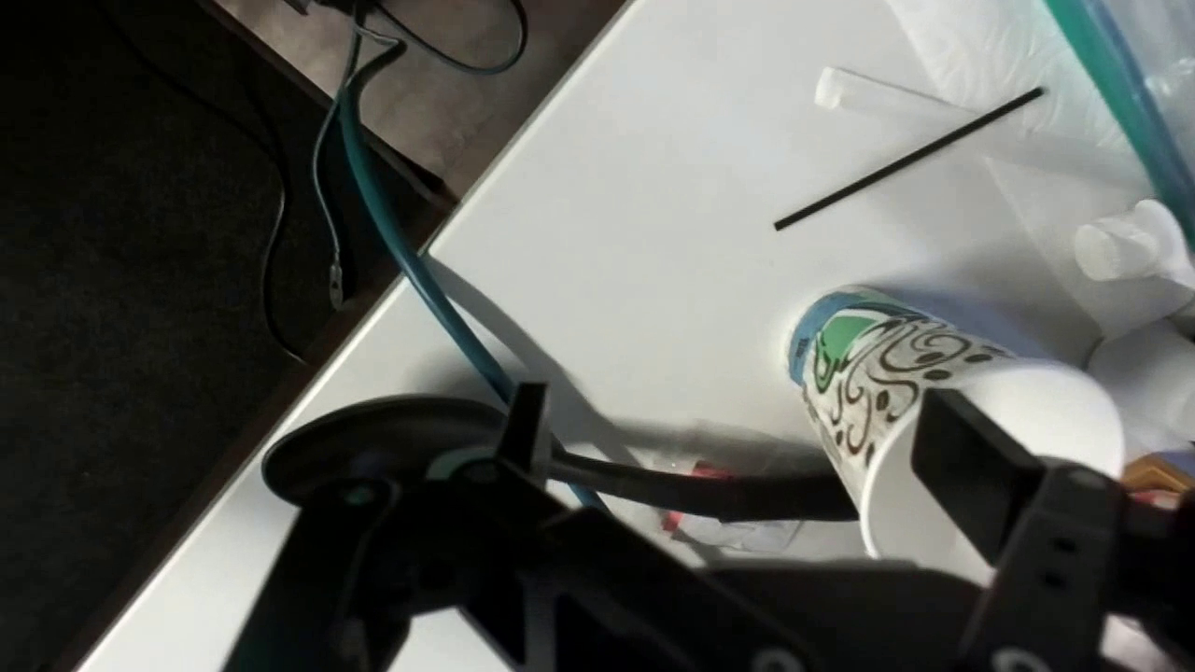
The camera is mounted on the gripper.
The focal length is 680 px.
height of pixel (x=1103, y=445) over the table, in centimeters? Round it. 11 cm
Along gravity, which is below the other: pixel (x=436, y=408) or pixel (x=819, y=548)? pixel (x=819, y=548)
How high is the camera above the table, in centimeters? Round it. 28 cm
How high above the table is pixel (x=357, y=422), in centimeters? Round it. 4 cm
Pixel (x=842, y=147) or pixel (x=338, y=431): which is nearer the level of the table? pixel (x=842, y=147)
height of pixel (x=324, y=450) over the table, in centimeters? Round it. 5 cm
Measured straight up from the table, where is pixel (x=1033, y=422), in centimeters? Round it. 11 cm
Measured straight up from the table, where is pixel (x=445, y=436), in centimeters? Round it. 3 cm
